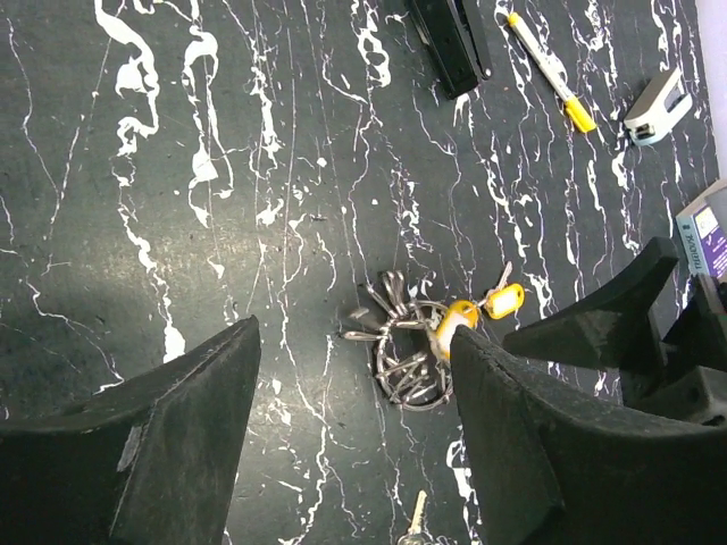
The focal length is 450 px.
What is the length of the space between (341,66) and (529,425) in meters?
0.302

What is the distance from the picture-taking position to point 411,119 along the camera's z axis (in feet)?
1.141

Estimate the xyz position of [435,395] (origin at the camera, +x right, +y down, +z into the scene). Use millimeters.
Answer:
(63, 94, 348)

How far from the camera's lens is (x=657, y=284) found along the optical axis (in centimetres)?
25.0

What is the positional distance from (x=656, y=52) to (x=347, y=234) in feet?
1.617

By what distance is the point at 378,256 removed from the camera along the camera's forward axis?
32.8 centimetres

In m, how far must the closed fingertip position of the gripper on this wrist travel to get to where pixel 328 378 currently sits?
0.164

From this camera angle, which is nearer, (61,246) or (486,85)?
(61,246)

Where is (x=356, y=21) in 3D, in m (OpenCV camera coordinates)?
(0.000, -0.189, 0.327)

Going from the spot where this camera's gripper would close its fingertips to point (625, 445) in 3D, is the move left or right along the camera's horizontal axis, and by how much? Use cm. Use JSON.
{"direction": "right", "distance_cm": 3.3}

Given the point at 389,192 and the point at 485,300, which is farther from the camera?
the point at 485,300

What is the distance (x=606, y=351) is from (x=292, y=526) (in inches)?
9.18

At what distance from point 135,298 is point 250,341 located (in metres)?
0.142

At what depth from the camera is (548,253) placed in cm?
41.9

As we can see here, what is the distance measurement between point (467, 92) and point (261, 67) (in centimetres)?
16.3

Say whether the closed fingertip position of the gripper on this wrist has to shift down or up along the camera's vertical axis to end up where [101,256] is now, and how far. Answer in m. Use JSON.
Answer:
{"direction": "up", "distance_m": 0.030}

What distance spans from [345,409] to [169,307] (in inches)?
5.35

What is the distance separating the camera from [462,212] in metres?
0.369

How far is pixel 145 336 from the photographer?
0.250 meters

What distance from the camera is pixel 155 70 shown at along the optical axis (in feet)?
0.847

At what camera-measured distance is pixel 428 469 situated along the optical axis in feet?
1.120

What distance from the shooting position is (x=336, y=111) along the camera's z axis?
1.037ft

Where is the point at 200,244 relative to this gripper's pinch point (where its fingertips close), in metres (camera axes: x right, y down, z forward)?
(-0.091, -0.037, 0.117)

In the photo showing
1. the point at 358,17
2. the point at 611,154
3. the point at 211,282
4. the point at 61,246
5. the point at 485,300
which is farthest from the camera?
the point at 611,154

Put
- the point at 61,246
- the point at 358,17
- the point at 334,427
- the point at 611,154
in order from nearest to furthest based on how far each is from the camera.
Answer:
the point at 61,246 → the point at 334,427 → the point at 358,17 → the point at 611,154

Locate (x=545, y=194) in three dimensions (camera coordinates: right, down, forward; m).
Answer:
(0.181, -0.077, 0.422)

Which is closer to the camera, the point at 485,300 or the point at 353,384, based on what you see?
the point at 353,384
